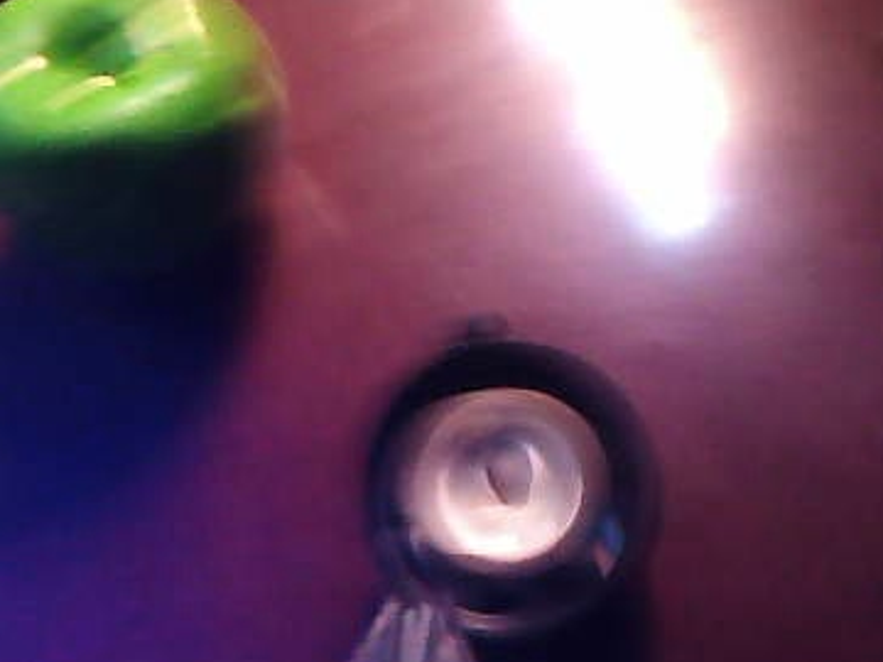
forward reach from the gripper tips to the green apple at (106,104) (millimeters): 185
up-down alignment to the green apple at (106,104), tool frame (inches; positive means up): -1.9
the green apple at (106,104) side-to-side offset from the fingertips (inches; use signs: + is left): 3.9
